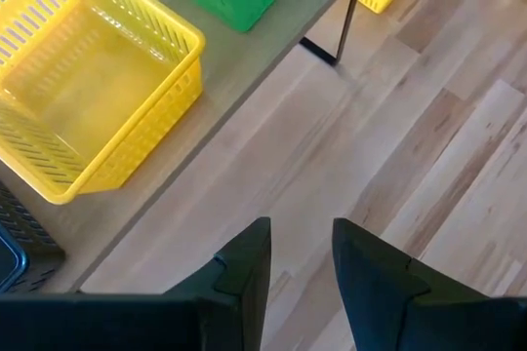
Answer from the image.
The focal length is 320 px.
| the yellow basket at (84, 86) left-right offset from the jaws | left: 15.1 centimeters |
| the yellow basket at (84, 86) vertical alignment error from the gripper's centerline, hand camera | up: 4.1 centimeters |
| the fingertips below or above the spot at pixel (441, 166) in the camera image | below |
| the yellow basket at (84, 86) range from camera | 22.7 centimeters |
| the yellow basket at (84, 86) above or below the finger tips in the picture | above |
